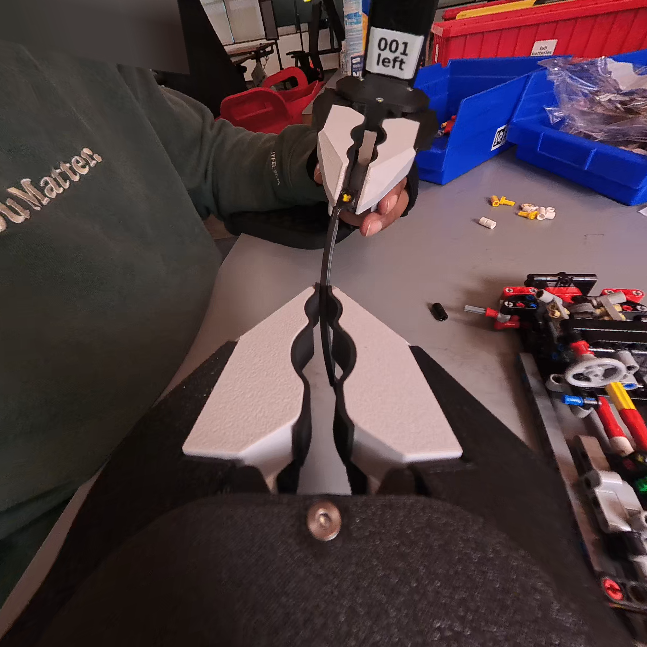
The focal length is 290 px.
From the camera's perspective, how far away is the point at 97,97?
0.776 feet

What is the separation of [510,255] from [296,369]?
0.956 ft

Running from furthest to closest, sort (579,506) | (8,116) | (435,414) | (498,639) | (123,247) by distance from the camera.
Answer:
(123,247), (8,116), (579,506), (435,414), (498,639)

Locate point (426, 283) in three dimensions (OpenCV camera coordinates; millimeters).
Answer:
(99, -39, 277)

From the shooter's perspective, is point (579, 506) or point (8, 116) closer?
point (579, 506)

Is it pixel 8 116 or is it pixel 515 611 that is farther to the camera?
pixel 8 116

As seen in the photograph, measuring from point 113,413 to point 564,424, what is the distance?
0.282 meters

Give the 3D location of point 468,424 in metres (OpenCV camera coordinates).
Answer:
(0.035, 0.024, 0.071)

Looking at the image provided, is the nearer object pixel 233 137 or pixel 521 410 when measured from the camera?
pixel 521 410

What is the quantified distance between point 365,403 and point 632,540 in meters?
0.138

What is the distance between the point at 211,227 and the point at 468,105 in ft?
1.206

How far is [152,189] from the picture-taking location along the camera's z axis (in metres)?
0.282

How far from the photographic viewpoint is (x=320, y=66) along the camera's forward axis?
3.417m

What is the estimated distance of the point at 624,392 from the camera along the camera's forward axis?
15.8 cm

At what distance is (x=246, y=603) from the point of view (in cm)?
4.2

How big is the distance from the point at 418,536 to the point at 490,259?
30.2cm

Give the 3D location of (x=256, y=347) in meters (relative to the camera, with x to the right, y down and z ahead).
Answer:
(-0.021, 0.008, 0.094)

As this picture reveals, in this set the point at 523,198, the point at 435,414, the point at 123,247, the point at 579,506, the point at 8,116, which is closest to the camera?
the point at 435,414

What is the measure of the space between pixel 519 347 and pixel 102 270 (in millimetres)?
307

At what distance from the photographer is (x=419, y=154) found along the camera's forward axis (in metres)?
0.396

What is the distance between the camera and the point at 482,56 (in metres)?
0.577

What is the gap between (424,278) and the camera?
0.927 ft

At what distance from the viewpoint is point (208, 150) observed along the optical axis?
36.9 centimetres
